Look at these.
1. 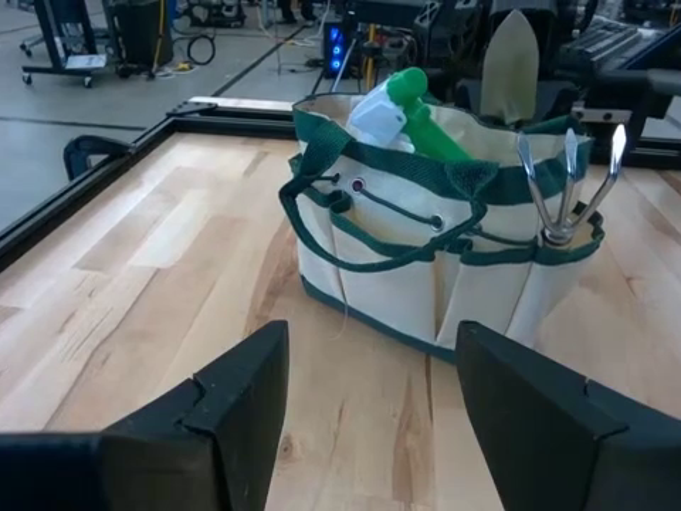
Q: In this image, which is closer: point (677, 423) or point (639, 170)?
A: point (677, 423)
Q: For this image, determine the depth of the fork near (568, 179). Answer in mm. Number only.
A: 223
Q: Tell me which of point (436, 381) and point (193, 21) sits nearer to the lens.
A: point (436, 381)
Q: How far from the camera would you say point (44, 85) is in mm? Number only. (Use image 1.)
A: 3734
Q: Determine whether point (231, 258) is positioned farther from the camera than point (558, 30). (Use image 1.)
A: Yes
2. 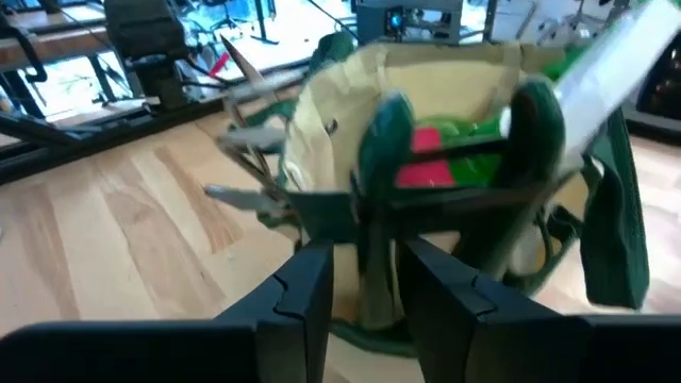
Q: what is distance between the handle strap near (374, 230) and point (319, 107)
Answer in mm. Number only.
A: 116
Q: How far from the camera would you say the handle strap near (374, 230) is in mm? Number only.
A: 83
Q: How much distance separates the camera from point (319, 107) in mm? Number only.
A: 185
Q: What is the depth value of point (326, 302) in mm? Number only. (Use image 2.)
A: 84
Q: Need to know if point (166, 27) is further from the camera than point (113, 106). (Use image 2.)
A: No
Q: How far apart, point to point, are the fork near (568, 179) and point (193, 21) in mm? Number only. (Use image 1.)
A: 5625
